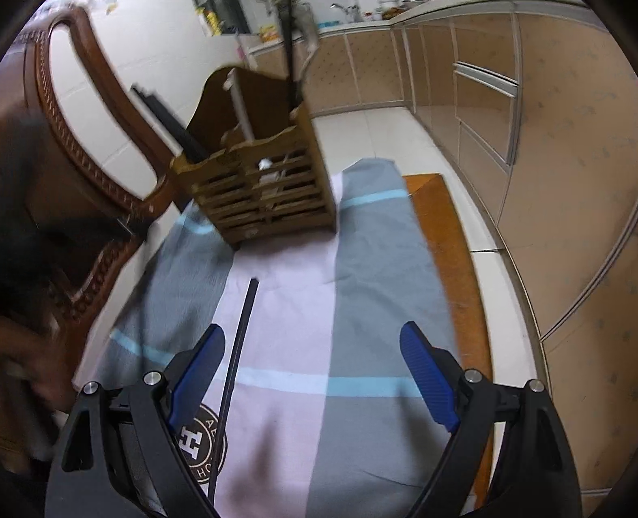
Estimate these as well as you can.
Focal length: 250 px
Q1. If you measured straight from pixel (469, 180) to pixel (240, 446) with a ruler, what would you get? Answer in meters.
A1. About 1.066 m

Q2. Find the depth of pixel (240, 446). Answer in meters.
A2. About 0.145 m

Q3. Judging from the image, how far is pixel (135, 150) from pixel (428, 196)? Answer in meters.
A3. About 0.920 m

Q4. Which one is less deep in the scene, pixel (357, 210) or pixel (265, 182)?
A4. Pixel (265, 182)

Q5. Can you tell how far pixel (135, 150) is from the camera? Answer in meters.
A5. About 0.649 m

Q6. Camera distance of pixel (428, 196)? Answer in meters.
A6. About 0.282 m

